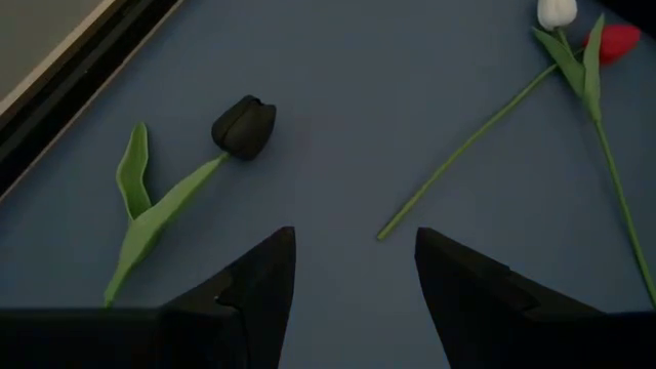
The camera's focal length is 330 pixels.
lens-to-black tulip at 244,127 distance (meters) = 0.221
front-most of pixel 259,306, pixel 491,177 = pixel 259,306
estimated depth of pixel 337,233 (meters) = 0.247
